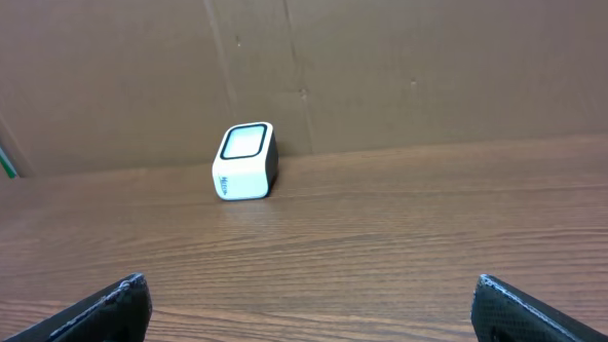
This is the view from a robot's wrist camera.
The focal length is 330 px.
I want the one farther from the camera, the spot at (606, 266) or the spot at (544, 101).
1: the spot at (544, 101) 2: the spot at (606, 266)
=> 1: the spot at (544, 101)
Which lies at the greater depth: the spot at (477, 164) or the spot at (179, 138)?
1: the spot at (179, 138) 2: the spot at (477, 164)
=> 1: the spot at (179, 138)
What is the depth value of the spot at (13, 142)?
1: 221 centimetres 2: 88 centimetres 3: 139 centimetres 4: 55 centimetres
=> 2: 88 centimetres
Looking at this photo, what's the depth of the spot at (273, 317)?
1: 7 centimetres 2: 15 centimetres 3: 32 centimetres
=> 3: 32 centimetres
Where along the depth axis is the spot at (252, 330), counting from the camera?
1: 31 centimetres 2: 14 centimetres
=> 1: 31 centimetres
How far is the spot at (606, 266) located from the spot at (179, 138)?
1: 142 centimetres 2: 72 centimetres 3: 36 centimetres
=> 2: 72 centimetres
